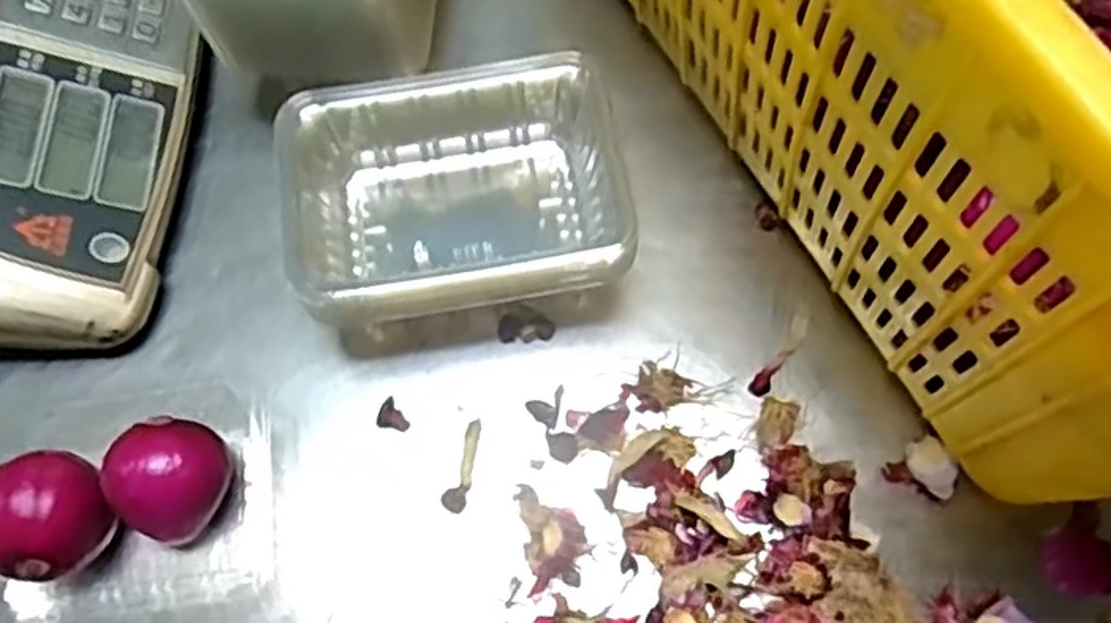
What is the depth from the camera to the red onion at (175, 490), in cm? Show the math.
Edges: (100, 472), (234, 472)
Actual size across the line of sight ≈ 7.1 cm
Size in pixels = 234 − 100 = 134 px
Focal length ≈ 910 px
Depth = focal length × actual size / size in pixels = 910 × 7.1 / 134 = 48.2 cm
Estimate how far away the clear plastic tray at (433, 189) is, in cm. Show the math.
Edges: (281, 220), (625, 164)
Actual size across the line of sight ≈ 20.0 cm
Size in pixels = √((625 − 281)² + (220 − 164)²) = 349 px
Depth = focal length × actual size / size in pixels = 910 × 20.0 / 349 = 52.1 cm
